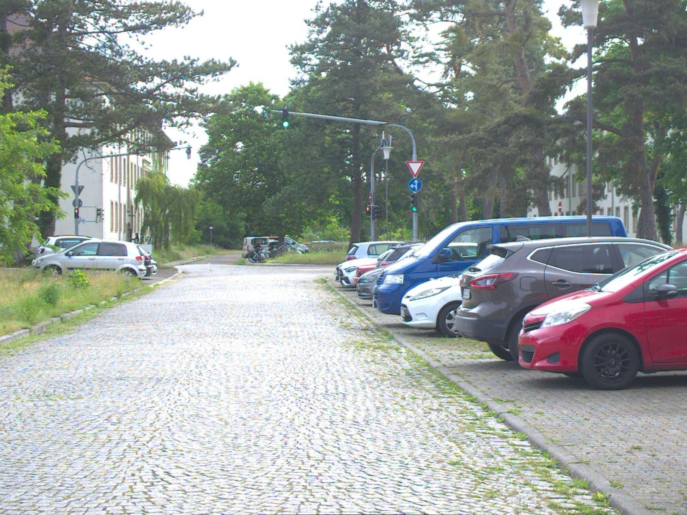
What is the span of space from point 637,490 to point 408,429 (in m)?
3.00

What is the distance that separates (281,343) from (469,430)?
32.5 feet

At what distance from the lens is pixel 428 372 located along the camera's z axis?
59.6 feet

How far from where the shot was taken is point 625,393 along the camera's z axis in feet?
49.0

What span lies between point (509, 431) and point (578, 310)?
3105 mm

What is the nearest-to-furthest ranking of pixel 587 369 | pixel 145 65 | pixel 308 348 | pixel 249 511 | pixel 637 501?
pixel 249 511, pixel 637 501, pixel 587 369, pixel 308 348, pixel 145 65

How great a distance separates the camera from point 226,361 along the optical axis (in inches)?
715

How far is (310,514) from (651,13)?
145ft

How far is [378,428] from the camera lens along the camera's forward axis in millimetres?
11886

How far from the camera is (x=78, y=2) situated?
63.6 m

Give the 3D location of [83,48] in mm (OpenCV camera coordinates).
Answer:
(-12072, -9630, 68369)

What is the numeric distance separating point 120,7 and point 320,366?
5411 centimetres

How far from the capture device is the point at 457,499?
8845 mm

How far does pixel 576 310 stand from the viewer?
15.2 meters

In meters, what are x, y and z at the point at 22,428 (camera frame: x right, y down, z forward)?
(-2.62, 1.39, 12.07)

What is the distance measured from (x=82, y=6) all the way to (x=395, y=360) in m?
47.4

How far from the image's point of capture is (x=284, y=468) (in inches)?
380

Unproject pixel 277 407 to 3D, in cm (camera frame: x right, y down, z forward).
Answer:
(-60, 135, 1328)

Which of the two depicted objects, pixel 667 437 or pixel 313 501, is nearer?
pixel 313 501

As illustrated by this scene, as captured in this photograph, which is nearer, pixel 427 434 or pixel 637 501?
pixel 637 501

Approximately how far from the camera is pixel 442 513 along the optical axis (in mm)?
8242

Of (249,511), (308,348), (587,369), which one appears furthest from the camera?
(308,348)

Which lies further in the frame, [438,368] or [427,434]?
[438,368]
